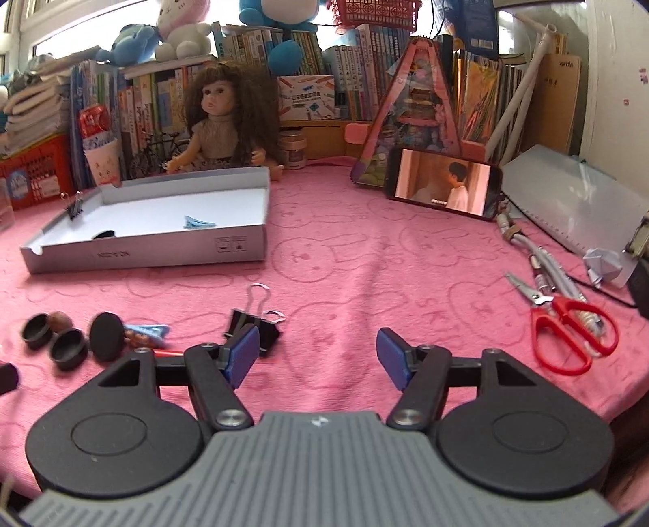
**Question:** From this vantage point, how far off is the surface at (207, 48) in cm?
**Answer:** 51.8

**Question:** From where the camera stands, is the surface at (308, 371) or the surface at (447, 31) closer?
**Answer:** surface at (308, 371)

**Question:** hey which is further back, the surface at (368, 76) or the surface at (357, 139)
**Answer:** surface at (368, 76)

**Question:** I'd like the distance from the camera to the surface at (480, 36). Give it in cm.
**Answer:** 49.9

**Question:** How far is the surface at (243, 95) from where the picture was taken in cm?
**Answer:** 44.6

